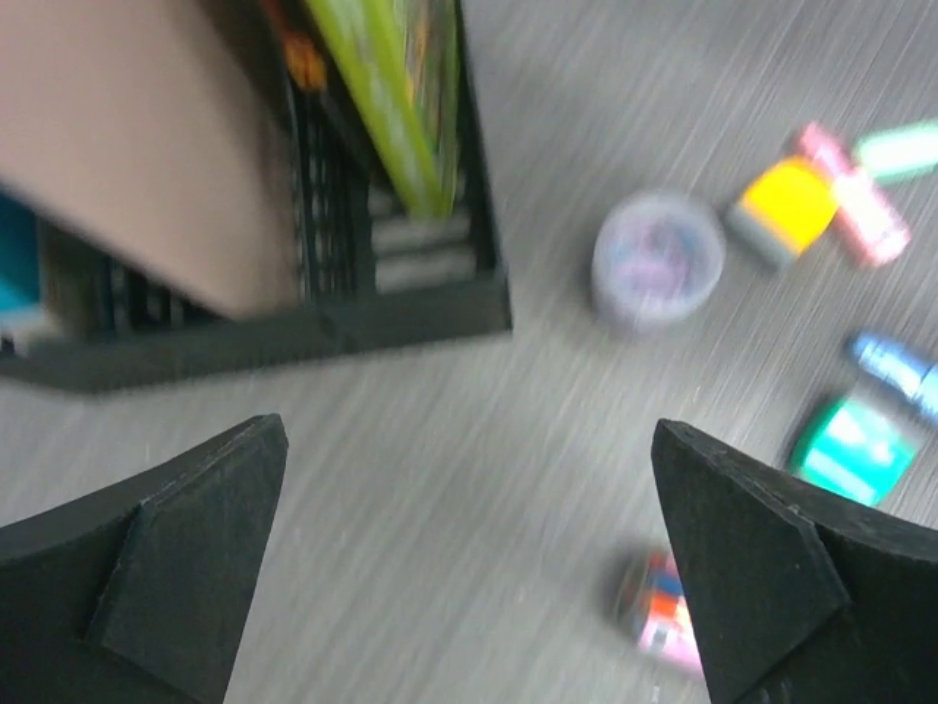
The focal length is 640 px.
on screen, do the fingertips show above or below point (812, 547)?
above
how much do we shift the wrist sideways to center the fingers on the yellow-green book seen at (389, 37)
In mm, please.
left by 28 millimeters
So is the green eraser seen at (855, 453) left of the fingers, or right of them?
right
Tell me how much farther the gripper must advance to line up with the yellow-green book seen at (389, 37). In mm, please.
~151 millimeters
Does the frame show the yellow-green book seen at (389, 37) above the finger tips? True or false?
true
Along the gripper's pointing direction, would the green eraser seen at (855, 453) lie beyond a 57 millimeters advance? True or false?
true
